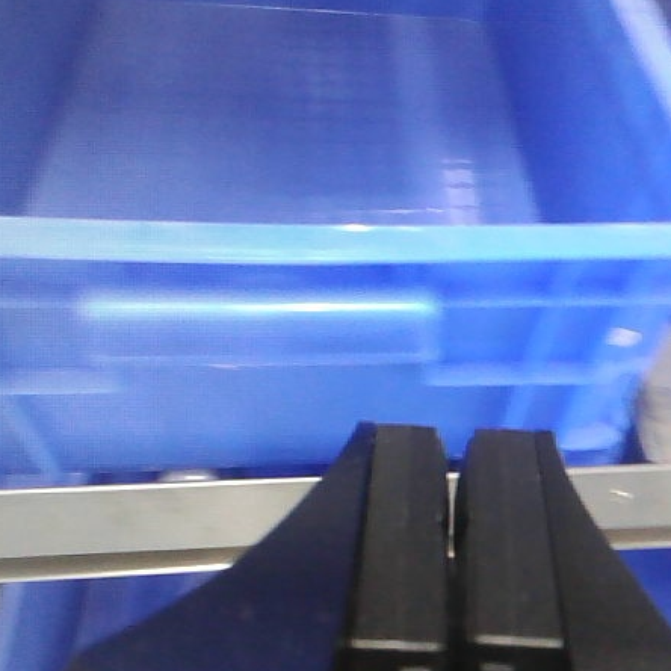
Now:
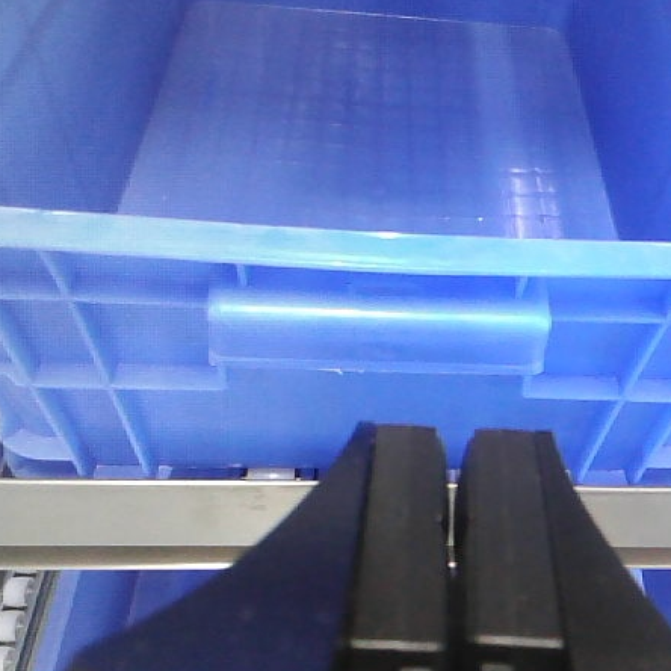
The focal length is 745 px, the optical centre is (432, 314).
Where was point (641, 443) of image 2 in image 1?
[550, 425]
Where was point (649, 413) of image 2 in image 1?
[552, 395]
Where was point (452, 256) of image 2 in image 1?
[331, 245]
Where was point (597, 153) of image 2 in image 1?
[519, 142]
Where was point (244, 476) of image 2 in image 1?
[160, 479]
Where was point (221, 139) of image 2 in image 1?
[137, 140]
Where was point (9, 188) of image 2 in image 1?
out of view
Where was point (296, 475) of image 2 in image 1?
[217, 475]
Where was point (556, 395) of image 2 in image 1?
[459, 381]
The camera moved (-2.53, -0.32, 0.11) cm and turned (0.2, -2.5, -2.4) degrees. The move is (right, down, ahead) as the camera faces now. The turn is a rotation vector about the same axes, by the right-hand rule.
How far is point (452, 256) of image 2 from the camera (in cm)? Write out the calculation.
Match in image 1: (331, 245)
Lens distortion: small
Without the rotation = (331, 245) rotated by (-0.2, 2.5, 2.4) degrees = (367, 244)
Shift in x = 367 - 452 = -85 px
Pixels from centre = 367 - 432 = -65 px
Depth = (focal length * move right - pixels from centre * move ahead) / shift = (745 * (-2.53) - (-65) * 0.11) / (-85) = (-1884.85 - (-7.15)) / (-85) = -1877.7 / (-85) = 22.1 cm
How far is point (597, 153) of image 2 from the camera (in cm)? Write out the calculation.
Match in image 1: (519, 142)
Lens distortion: small
Without the rotation = (519, 142) rotated by (-0.2, 2.5, 2.4) degrees = (559, 148)
Shift in x = 559 - 597 = -38 px
Pixels from centre = 559 - 432 = 127 px
Depth = (focal length * move right - pixels from centre * move ahead) / shift = (745 * (-2.53) - 127 * 0.11) / (-38) = (-1884.85 - 13.97) / (-38) = -1898.82 / (-38) = 50.0 cm
